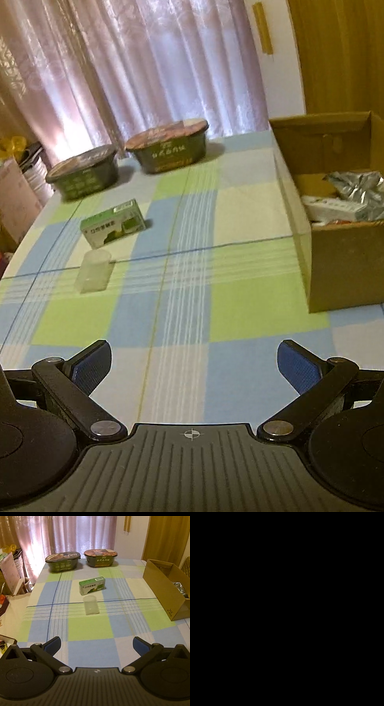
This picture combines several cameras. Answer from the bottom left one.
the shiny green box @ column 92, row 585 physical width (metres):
0.062
